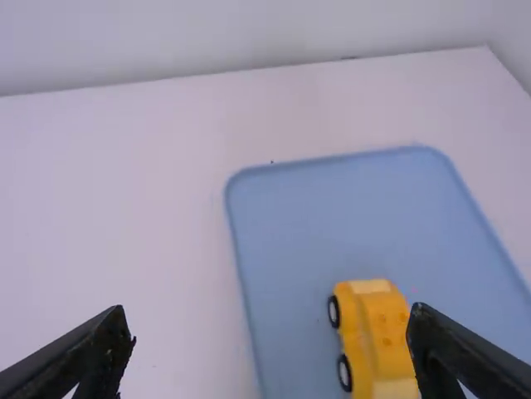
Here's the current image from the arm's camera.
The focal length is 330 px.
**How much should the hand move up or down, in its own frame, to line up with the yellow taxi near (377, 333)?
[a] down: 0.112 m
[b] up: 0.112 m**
a

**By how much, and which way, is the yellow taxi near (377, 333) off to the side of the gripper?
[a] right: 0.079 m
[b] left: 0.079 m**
a

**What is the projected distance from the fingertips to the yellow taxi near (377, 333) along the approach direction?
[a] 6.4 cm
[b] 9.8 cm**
b

